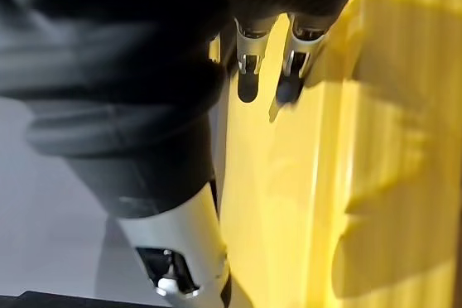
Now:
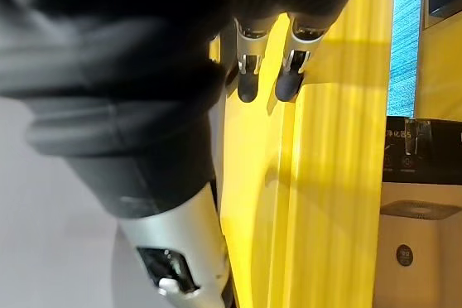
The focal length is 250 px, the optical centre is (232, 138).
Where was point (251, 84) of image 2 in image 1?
on the gripper
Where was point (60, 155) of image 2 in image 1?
on the gripper
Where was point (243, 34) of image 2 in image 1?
on the gripper
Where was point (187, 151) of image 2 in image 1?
on the gripper
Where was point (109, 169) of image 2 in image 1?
on the gripper
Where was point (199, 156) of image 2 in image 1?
on the gripper
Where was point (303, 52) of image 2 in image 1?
on the gripper
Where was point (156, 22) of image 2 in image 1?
on the gripper
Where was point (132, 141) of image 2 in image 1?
on the gripper
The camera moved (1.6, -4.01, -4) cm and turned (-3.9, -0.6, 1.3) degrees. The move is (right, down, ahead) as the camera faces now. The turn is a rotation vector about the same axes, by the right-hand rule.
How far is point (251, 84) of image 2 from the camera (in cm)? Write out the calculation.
Match in image 1: it moves with the camera, so can't triangulate
Estimated depth: about 15.9 cm
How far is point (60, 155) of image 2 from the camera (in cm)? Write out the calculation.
Match in image 1: it moves with the camera, so can't triangulate
Estimated depth: about 6.2 cm
